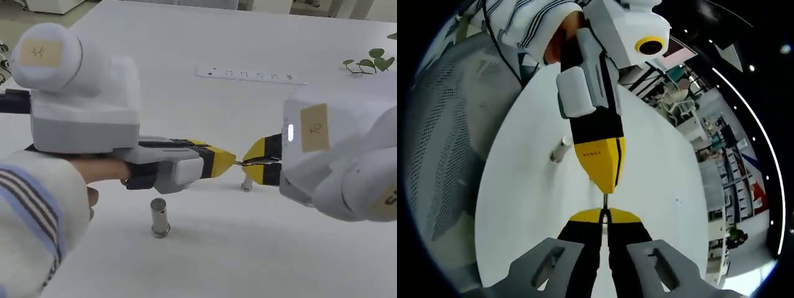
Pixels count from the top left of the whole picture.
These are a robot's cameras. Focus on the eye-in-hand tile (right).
Prompt: How far does the camera sit from the point at (x=499, y=183) in centimetres? No need to be exact.
Response: approx. 15 cm

Prompt: please estimate depth for the point at (x=508, y=182)
[centimetres] No need to be exact.
Response: approx. 16 cm

Prompt: the point at (x=640, y=167) or the point at (x=557, y=256) nearer to camera
Response: the point at (x=557, y=256)

Prompt: What distance is the point at (x=533, y=148) from the camera at in centimetres? No need to be exact.
Response: approx. 21 cm

